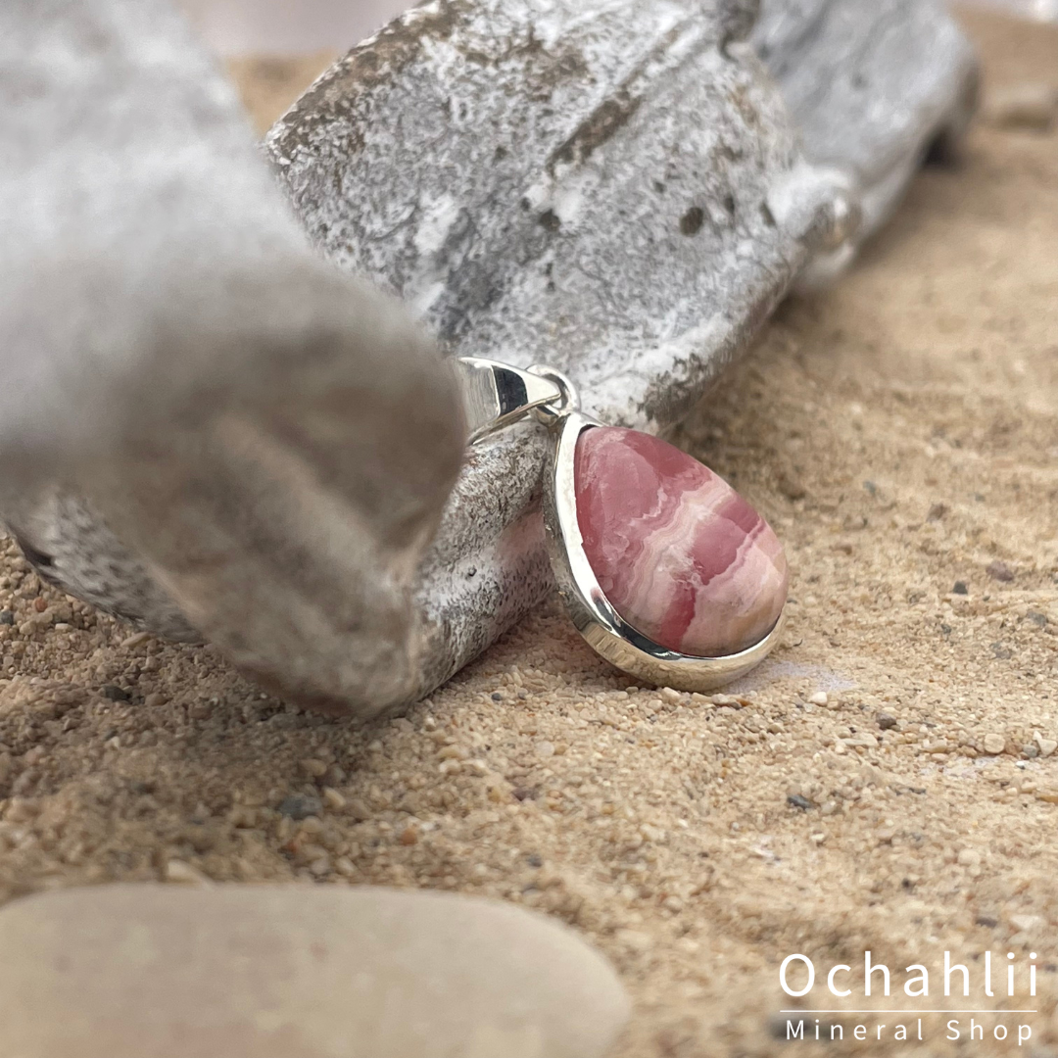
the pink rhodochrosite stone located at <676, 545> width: 1.1 centimeters
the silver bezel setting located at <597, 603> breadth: 1.4 centimeters
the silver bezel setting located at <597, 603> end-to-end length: 2.4 centimeters
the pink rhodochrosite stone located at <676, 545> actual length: 1.9 centimeters
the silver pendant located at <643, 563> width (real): 1.3 centimeters
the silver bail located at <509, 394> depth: 11.9 centimeters
